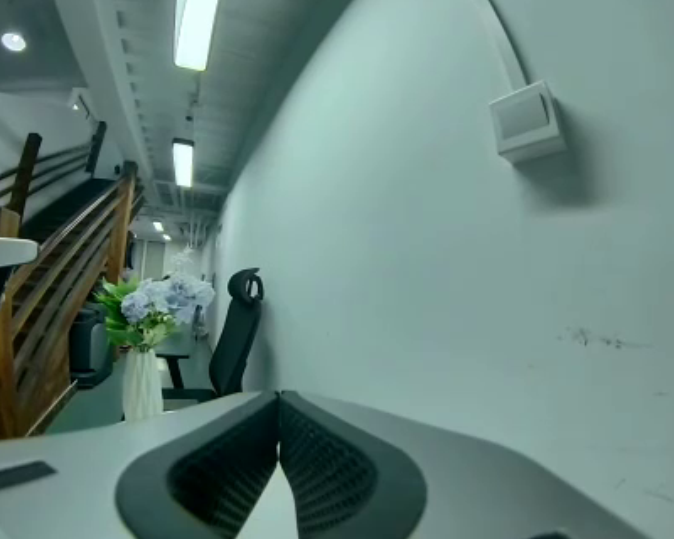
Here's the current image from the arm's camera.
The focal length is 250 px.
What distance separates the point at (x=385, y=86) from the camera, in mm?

It's about 576 mm away.

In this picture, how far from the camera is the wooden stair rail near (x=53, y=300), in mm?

Maybe 1003 mm.

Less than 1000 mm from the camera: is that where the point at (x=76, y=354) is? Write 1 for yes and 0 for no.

0

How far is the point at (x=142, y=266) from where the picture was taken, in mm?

3126 mm or so.

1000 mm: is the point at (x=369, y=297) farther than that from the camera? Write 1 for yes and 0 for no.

0

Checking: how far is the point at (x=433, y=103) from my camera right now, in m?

I'd say 0.454 m.

